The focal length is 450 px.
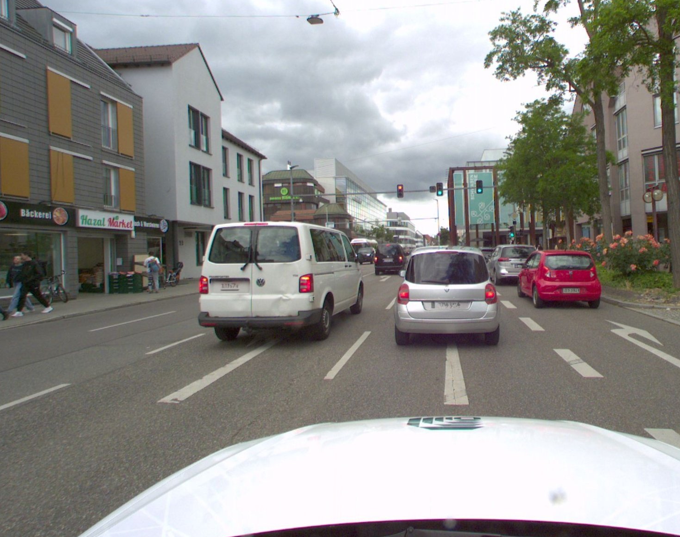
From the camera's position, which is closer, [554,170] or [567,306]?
[567,306]

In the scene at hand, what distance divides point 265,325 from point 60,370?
8.53ft

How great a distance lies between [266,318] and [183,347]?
1626 mm

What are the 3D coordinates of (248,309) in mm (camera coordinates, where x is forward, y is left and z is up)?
(7136, 1236, -579)

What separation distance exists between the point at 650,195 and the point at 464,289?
16873 mm

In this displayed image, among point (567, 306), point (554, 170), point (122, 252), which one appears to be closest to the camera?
point (567, 306)

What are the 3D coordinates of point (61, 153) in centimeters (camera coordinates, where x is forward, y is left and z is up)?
(1874, 967, 418)

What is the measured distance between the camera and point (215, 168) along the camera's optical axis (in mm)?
29975

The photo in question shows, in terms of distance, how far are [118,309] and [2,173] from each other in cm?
547

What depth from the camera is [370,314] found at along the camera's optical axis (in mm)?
10541

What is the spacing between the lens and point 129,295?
68.0 ft

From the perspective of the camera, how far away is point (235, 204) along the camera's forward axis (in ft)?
126

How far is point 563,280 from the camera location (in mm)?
10106

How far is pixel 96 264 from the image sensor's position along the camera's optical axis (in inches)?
992

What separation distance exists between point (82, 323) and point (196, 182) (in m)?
16.8

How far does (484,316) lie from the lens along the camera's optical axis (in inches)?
254

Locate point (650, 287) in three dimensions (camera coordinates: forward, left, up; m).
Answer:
(12.11, -9.50, -0.62)

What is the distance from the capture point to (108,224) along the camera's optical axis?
20.8 m

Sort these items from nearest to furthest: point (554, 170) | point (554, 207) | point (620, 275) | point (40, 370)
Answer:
point (40, 370) < point (620, 275) < point (554, 170) < point (554, 207)

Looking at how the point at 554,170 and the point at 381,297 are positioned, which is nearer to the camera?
the point at 381,297

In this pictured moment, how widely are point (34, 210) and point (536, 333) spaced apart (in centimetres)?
1702

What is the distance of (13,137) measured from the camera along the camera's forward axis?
670 inches
